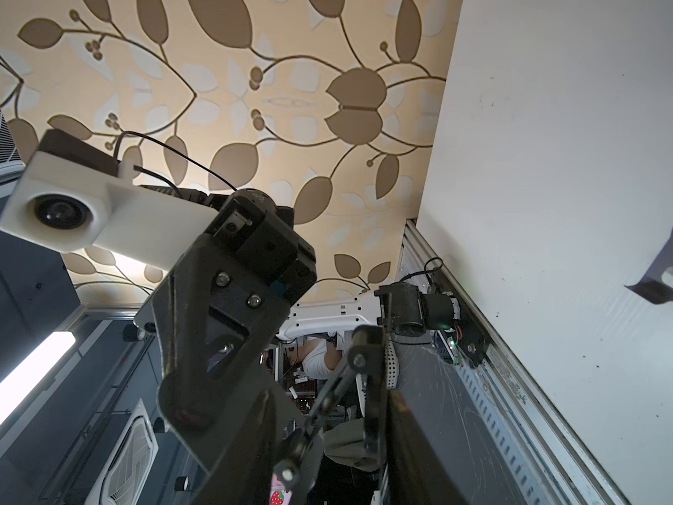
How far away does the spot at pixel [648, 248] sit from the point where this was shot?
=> Somewhere near 25.0 cm.
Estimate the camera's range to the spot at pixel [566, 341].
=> I'd say 32.7 cm.
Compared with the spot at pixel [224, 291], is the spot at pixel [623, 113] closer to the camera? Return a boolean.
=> False
